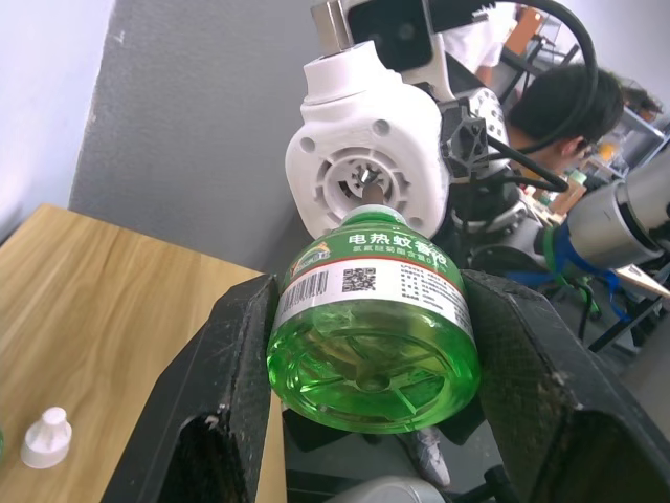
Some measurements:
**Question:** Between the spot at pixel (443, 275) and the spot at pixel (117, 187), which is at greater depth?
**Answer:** The spot at pixel (117, 187).

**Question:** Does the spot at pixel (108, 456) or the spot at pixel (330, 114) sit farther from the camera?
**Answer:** The spot at pixel (108, 456).

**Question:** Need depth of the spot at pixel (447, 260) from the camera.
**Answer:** 0.089 m.

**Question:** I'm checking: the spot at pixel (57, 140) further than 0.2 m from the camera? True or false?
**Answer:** True.

